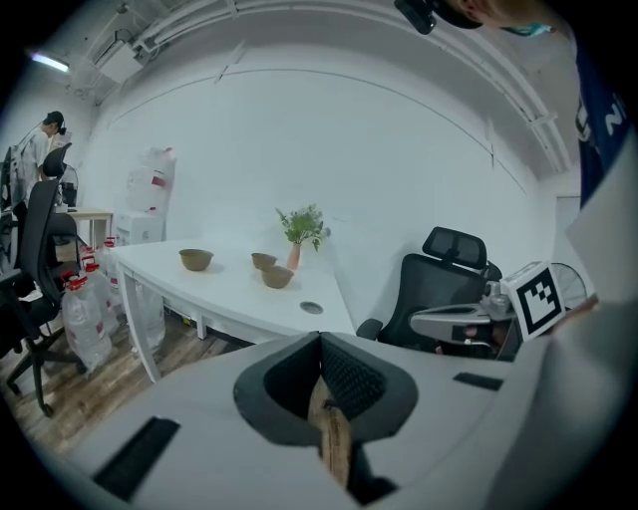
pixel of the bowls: [196, 260]
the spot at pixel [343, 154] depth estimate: 0.795 m
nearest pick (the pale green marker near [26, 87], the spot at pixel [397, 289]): no pale green marker in this image
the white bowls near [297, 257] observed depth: not in this picture
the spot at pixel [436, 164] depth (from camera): 0.781 m
